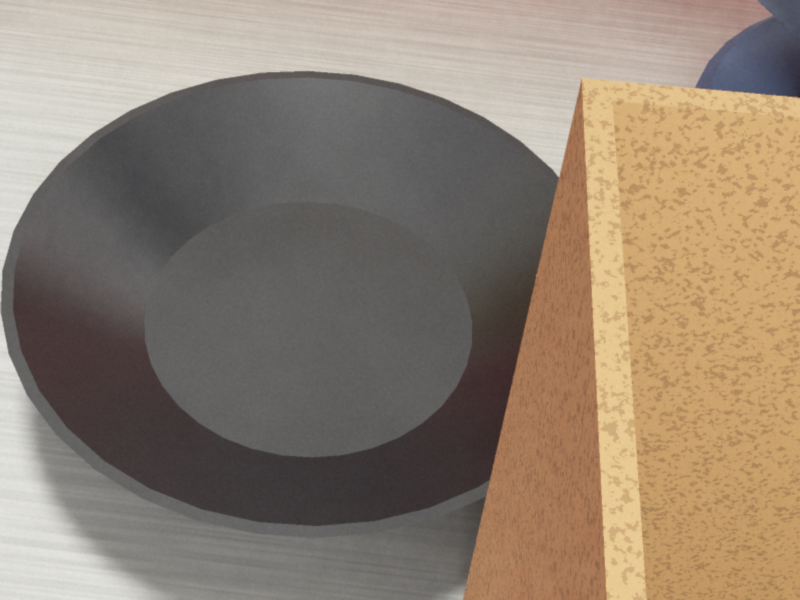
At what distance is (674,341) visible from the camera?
0.761 ft

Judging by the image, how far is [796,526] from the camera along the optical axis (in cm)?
27.3

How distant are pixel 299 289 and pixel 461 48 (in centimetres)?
11.9

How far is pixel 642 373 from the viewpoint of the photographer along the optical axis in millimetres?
239

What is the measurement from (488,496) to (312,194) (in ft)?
0.506

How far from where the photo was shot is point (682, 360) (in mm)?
236

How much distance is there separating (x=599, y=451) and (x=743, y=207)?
0.066m

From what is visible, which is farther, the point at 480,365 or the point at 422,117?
the point at 422,117

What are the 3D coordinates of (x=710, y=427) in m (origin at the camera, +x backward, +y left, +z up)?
(-0.250, -0.055, -0.022)

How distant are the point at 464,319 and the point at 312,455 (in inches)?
2.36

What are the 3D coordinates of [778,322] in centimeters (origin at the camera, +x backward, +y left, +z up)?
(-22.7, -6.0, -0.4)

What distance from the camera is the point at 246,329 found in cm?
37.4

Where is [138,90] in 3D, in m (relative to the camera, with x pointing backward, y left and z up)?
(-0.436, 0.080, 0.064)

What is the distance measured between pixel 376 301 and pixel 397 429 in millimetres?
42

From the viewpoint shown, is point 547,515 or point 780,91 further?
point 780,91

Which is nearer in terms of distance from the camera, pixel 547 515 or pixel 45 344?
pixel 547 515

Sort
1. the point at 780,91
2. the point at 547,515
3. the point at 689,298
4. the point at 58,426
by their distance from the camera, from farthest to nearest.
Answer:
the point at 780,91
the point at 58,426
the point at 689,298
the point at 547,515

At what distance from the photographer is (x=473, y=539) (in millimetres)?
343

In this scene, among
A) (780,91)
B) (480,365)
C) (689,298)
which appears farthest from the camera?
(780,91)

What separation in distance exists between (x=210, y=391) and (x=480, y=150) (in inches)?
4.13

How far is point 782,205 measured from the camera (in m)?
0.207

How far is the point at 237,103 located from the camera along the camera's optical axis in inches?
15.98

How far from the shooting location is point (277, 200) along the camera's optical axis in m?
0.404
